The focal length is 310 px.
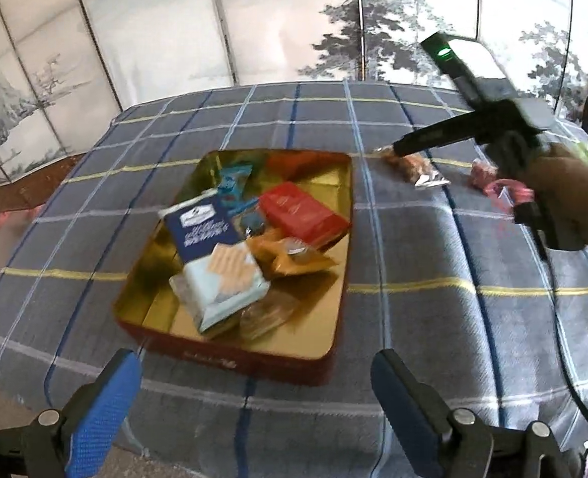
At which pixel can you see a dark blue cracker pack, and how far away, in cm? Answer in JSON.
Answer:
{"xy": [202, 232], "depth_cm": 25.7}

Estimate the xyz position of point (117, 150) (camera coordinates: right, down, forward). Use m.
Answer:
(-0.341, -0.184, 0.524)

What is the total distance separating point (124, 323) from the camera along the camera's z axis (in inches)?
8.21

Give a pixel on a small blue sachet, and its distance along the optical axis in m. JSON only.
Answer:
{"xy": [235, 179], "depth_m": 0.357}

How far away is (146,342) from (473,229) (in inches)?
14.04

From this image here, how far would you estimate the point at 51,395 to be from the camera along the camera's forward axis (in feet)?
0.673

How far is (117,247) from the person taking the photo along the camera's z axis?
33.3cm

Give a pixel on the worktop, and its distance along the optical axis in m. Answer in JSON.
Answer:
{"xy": [459, 323], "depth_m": 0.239}

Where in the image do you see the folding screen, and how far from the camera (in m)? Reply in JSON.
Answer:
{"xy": [137, 20], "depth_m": 0.848}

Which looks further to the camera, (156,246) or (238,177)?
(238,177)

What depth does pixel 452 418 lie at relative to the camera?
6.8 centimetres

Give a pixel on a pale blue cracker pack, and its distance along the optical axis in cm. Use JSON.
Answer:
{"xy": [225, 282], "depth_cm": 23.1}

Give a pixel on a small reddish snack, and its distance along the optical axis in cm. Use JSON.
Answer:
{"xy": [484, 173], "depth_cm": 34.8}

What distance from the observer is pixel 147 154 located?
48.8 cm

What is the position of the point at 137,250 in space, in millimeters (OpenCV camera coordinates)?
(-180, 11, 327)

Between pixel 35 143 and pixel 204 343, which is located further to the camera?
pixel 35 143

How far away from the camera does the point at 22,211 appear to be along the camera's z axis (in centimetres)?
155.1

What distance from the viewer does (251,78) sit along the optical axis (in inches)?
43.75

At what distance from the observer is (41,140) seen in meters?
1.188

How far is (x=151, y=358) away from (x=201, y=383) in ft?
0.176

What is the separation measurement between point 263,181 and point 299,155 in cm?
6.3

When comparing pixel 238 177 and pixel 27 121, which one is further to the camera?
pixel 27 121

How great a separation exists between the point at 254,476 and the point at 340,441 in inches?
2.95
